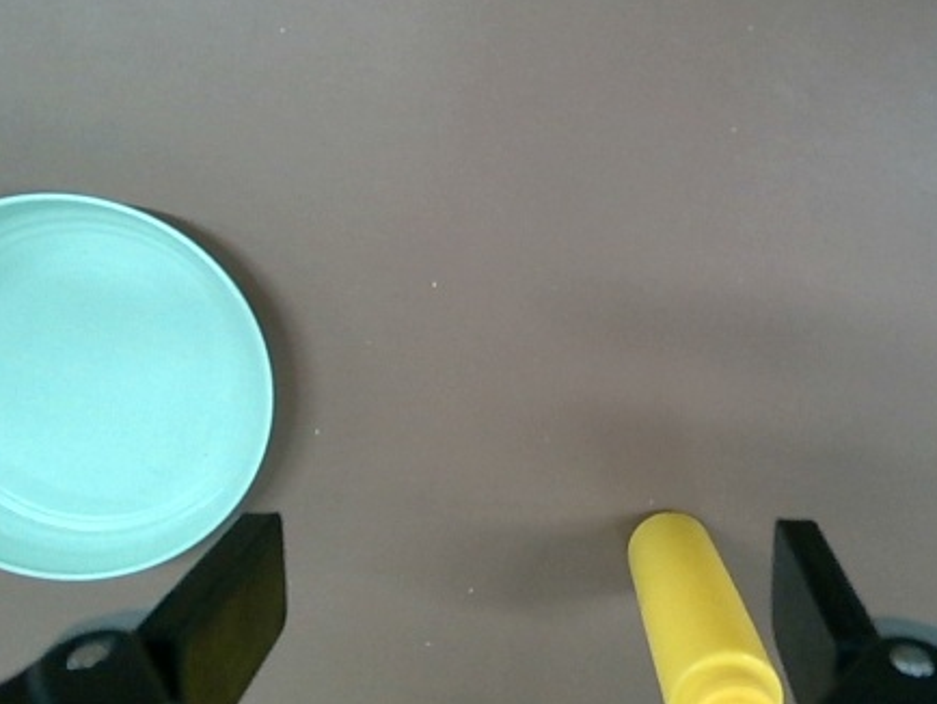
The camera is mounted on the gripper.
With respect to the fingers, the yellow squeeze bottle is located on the right.
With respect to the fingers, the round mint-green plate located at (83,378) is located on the left.
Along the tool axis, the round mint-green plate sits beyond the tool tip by 0.266 meters.
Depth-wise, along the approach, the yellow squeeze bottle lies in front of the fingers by 0.152 meters.
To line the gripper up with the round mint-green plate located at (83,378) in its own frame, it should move 0.250 meters to the left and 0.047 meters down.
